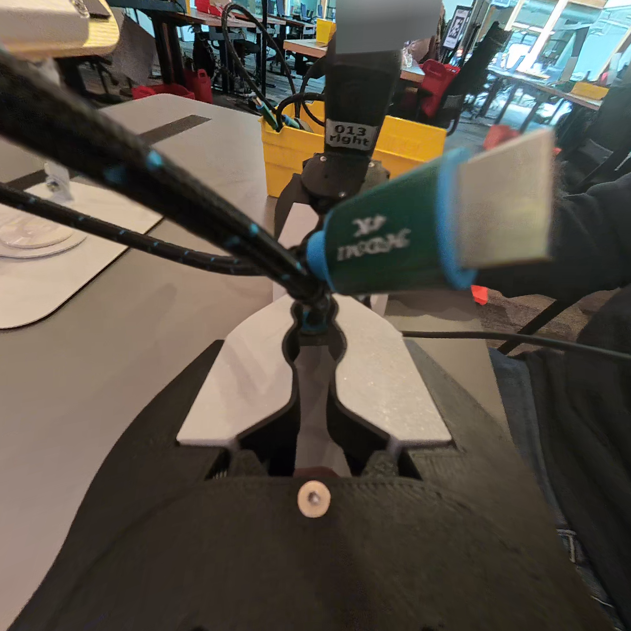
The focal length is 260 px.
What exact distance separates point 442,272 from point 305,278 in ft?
0.11

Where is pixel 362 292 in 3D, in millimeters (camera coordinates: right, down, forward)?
(13, -6, 74)

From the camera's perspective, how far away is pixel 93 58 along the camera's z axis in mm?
2469

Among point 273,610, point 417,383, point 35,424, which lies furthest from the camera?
point 35,424

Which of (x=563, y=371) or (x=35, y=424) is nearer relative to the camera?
(x=35, y=424)

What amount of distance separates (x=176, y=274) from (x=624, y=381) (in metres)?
0.41

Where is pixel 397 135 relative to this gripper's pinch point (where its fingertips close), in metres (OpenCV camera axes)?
(0.154, -0.328, 0.356)

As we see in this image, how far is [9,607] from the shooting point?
0.13 metres

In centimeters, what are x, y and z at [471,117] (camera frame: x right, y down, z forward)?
(285.7, -362.0, 484.0)

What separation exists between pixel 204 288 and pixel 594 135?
2990mm

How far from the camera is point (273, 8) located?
4642 millimetres

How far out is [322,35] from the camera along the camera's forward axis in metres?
1.71

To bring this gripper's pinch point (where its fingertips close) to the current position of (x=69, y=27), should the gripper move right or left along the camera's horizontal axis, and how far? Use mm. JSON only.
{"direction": "left", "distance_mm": 201}

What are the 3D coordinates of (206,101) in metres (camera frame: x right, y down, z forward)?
(-1.182, -2.323, 2.873)

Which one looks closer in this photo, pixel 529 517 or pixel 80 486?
pixel 529 517

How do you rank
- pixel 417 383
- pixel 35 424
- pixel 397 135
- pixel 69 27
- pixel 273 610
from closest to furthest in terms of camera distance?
pixel 273 610, pixel 417 383, pixel 35 424, pixel 69 27, pixel 397 135

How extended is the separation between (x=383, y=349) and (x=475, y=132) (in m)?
5.81

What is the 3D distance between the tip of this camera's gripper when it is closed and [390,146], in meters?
0.51

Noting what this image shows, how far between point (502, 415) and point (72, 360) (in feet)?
1.18

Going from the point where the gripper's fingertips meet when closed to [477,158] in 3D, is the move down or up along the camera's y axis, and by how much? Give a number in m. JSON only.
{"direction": "up", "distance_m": 0.019}

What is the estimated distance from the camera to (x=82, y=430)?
0.18m

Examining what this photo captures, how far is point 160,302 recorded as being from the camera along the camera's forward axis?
25.7cm

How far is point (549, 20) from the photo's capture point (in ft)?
14.11

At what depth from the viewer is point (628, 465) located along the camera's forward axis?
191mm

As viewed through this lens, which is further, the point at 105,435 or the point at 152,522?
the point at 105,435

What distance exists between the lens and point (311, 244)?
0.09 m

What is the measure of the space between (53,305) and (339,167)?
0.28 meters
